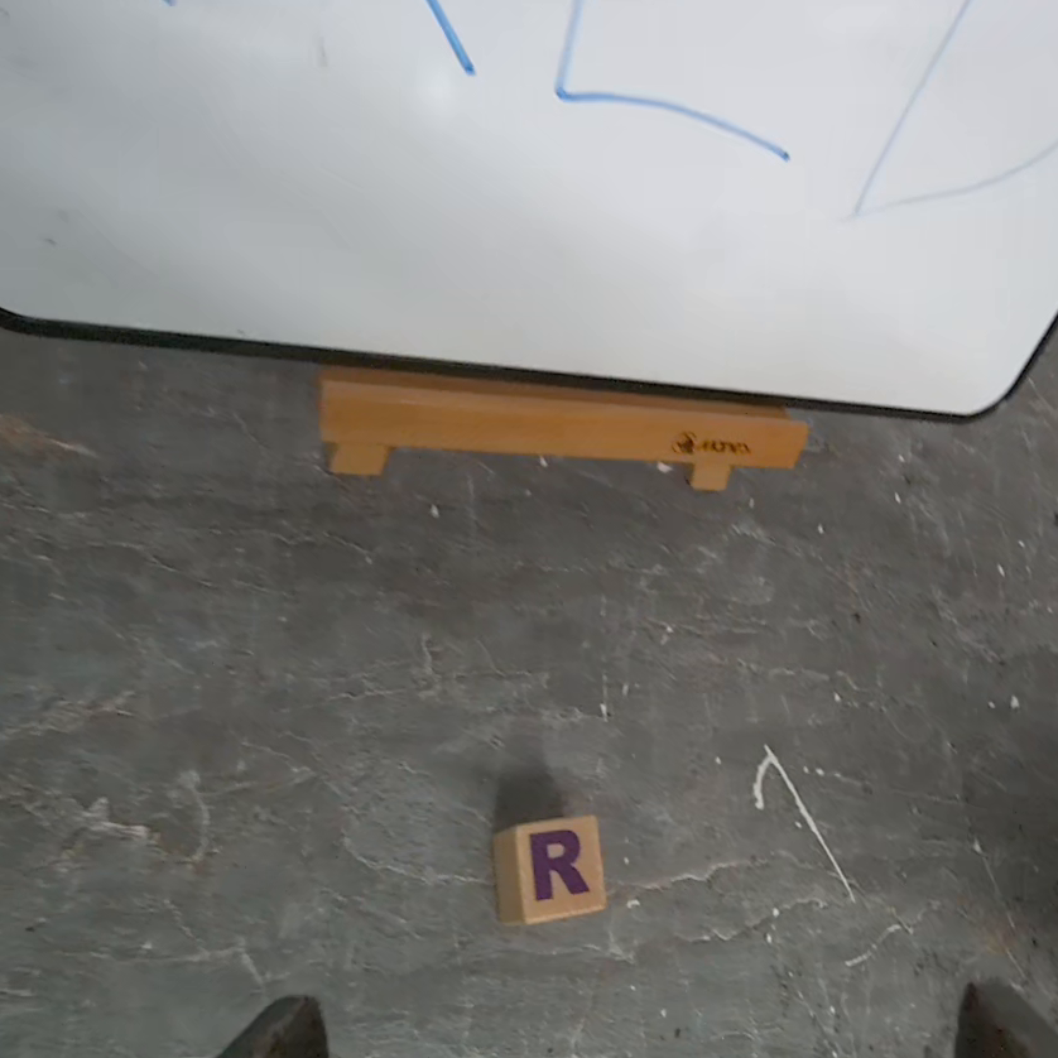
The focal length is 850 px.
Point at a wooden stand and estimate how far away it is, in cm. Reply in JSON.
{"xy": [386, 409], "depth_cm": 27.8}
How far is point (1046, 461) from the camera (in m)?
0.511
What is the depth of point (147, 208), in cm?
23.7
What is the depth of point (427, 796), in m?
0.300
